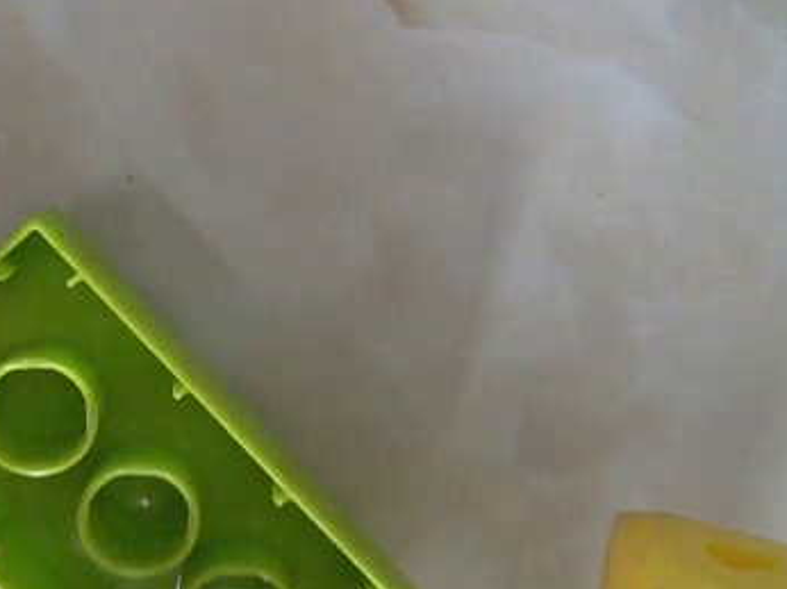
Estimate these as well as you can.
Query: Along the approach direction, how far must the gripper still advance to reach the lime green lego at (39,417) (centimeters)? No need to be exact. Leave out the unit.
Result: 1
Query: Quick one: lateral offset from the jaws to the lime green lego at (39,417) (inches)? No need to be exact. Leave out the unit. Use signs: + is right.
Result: -1
